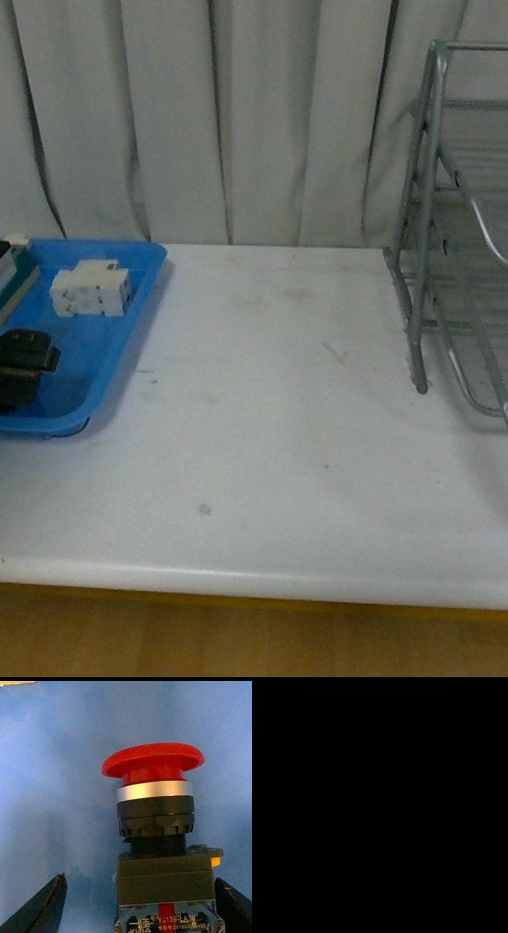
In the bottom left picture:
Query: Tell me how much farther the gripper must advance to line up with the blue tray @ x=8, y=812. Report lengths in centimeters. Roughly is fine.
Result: 3cm
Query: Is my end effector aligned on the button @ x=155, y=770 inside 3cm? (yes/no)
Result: no
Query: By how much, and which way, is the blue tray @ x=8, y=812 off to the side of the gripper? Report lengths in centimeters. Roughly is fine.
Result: 6cm left
